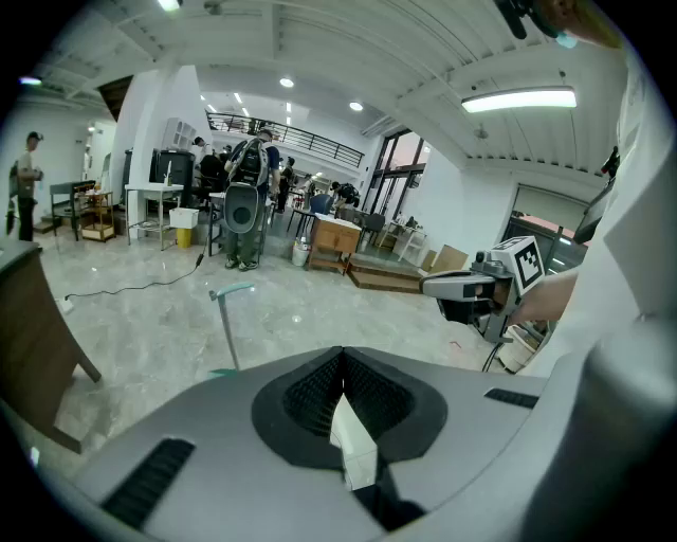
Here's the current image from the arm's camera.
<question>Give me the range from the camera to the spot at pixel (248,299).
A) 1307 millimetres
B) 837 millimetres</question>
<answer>A) 1307 millimetres</answer>
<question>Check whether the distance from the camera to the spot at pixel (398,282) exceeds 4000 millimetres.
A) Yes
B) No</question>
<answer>B) No</answer>
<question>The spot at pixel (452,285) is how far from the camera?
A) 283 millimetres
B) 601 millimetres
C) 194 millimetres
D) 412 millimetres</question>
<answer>C) 194 millimetres</answer>
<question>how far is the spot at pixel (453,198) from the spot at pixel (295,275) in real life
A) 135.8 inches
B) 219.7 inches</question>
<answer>A) 135.8 inches</answer>
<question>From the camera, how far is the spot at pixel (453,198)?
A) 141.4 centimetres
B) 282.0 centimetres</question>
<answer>B) 282.0 centimetres</answer>
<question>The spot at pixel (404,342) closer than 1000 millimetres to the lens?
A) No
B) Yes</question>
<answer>A) No</answer>
